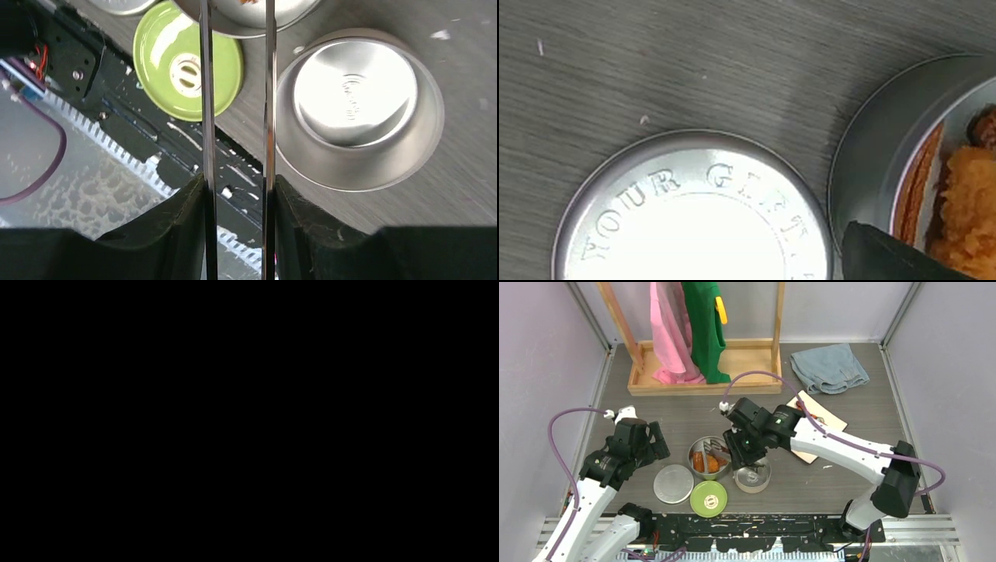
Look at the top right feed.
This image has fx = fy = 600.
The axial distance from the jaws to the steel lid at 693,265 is 0.058 metres.
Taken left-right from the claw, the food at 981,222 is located 0.143 metres to the right.
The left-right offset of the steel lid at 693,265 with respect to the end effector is 0.011 metres to the right.
